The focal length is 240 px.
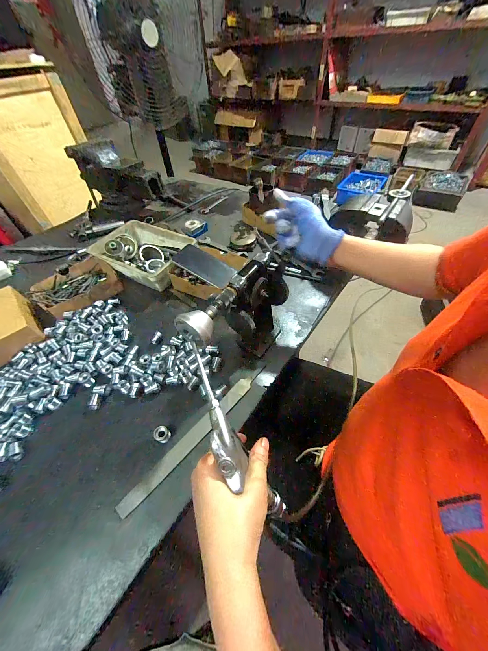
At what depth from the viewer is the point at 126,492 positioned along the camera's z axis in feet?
1.114

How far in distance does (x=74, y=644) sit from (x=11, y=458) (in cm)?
25.0

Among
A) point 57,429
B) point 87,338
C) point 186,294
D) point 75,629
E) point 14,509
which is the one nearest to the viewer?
point 75,629

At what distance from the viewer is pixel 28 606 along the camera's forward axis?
0.273 m

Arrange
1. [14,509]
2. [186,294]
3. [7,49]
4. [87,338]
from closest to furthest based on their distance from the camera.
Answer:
[14,509] < [87,338] < [186,294] < [7,49]

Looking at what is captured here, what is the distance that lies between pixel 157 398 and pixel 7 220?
2.057 m

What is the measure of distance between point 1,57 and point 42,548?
7.590ft

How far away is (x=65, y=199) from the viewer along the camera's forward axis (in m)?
1.768

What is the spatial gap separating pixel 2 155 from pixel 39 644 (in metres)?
2.194

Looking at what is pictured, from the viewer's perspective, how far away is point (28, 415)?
0.403 m

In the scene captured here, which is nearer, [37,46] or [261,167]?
[37,46]

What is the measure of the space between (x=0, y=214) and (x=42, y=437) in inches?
78.14

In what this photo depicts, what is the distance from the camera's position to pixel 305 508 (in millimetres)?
360

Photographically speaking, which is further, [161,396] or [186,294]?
[186,294]

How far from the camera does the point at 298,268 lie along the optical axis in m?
0.621

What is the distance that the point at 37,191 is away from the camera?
1643mm

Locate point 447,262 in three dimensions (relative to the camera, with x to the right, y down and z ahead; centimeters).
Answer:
(30.2, -9.4, 35.5)

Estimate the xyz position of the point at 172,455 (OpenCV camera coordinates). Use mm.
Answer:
(-111, 200, 368)

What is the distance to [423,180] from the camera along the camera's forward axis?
2141 millimetres

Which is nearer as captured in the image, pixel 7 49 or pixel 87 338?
pixel 87 338

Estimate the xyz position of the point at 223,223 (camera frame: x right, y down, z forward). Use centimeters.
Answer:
(-7.0, -34.6, 81.2)

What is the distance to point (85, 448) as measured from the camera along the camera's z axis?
0.380m

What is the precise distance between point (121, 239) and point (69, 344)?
13.01 inches
